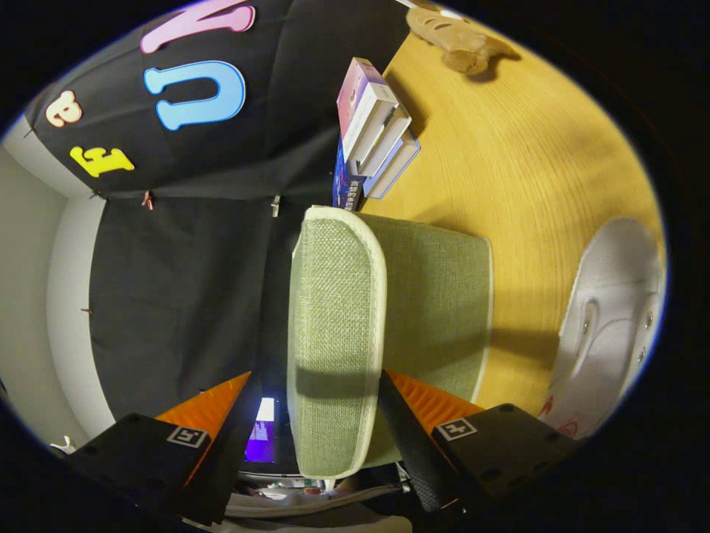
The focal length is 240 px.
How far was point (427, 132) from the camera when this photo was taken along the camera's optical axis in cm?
29.4

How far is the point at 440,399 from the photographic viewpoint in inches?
3.83

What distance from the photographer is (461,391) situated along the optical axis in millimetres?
190

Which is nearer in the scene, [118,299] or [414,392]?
[414,392]

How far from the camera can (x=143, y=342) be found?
0.77 m

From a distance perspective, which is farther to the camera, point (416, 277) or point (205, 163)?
point (205, 163)

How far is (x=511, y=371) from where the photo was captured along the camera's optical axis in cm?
17.2

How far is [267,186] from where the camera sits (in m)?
0.94

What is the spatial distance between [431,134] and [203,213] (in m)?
1.01

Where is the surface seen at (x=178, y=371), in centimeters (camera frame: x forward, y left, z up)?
(81.0, 80.7, -56.6)

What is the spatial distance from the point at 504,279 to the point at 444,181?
16.2cm

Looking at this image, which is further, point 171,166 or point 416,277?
point 171,166

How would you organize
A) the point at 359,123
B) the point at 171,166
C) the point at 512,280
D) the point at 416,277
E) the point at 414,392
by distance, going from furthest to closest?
the point at 171,166 → the point at 359,123 → the point at 512,280 → the point at 416,277 → the point at 414,392

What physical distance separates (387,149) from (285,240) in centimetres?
72.1

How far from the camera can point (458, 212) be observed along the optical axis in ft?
0.88

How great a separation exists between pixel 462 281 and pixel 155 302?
1188 mm

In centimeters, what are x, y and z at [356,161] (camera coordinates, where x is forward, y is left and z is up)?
(40.2, -0.8, 21.8)

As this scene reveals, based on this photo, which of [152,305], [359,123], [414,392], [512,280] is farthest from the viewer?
[152,305]

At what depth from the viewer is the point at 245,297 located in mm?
923

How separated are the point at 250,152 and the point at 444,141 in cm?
75.4

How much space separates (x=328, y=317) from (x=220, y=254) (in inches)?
38.31

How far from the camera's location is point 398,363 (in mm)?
161

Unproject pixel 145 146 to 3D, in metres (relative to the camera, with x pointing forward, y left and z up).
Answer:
(0.522, 0.735, 0.534)
